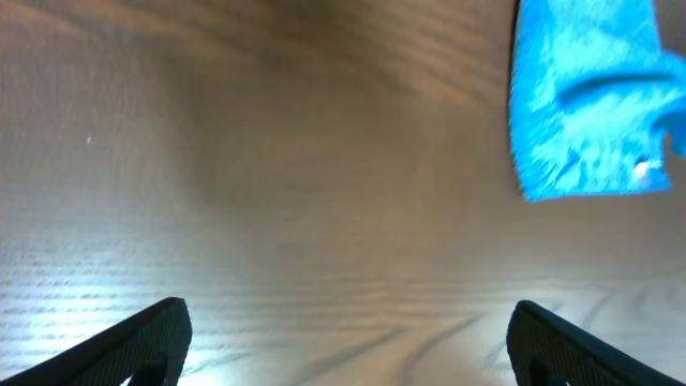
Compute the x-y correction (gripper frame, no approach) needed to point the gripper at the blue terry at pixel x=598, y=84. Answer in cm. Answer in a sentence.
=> The in-plane displacement from the gripper axis to the blue terry at pixel x=598, y=84 amounts to 23.6 centimetres right and 2.3 centimetres up.
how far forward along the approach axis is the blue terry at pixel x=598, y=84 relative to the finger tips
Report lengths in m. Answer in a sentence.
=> Along the gripper's pointing direction, the blue terry at pixel x=598, y=84 lies ahead of the fingertips by 0.264 metres.
